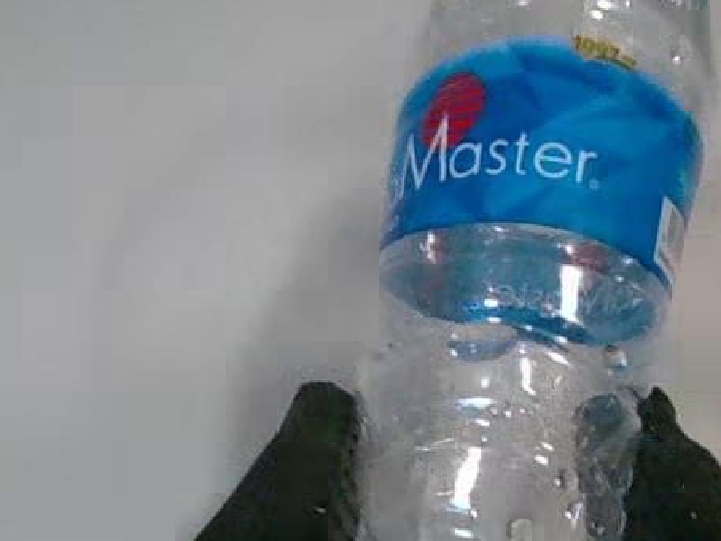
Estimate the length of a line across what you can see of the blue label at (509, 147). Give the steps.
Real span ≈ 4.7 cm
Endpoints: (399, 132), (697, 173)
Apparent span = sqrt((697 - 399)^2 + (173 - 132)^2) = 301 px
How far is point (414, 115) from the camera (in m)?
0.101
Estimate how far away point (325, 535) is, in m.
0.071
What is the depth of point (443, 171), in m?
0.093
